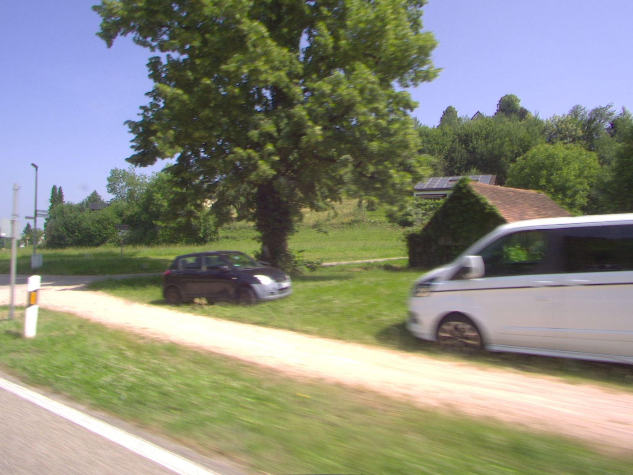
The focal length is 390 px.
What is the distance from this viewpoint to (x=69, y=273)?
74.2 ft

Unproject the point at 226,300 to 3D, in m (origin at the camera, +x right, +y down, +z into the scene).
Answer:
(-2.39, 1.60, 10.30)

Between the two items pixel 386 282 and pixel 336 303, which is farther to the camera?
pixel 386 282

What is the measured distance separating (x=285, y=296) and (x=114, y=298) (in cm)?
617

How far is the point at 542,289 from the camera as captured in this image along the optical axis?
196 inches

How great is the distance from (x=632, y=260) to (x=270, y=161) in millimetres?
11056

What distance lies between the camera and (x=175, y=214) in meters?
18.9

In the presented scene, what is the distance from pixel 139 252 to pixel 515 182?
4793cm

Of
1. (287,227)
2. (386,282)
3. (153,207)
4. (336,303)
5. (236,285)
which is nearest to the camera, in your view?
(336,303)

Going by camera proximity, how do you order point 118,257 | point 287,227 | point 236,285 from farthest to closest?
point 118,257 → point 287,227 → point 236,285

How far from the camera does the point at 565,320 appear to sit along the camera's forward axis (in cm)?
484

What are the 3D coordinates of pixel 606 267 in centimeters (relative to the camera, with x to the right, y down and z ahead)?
(342, 34, 451)

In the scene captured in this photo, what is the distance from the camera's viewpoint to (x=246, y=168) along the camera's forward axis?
54.7ft

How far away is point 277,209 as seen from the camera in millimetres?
18766

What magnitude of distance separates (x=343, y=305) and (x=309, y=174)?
9627 mm

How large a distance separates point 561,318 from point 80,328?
295 inches

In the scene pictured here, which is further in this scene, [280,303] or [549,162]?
[549,162]

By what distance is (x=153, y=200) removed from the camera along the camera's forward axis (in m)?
74.2

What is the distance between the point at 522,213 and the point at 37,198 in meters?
27.4

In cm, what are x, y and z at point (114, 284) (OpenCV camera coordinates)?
(-838, 187, 1628)

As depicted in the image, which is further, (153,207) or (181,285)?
(153,207)

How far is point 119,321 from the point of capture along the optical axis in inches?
321

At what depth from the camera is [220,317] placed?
8.88 meters
